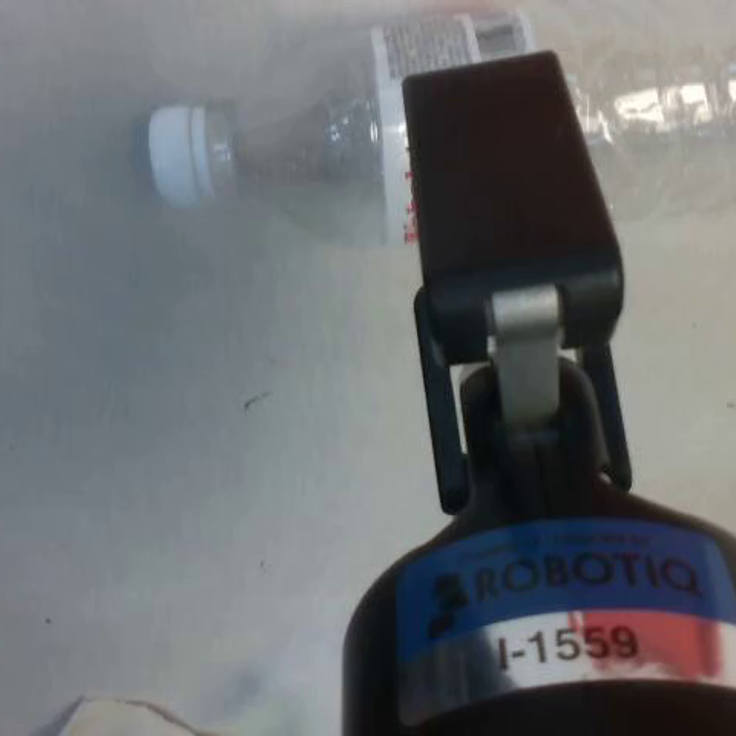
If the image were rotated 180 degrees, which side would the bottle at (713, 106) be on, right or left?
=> left
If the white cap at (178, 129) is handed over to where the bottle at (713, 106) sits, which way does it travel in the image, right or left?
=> right
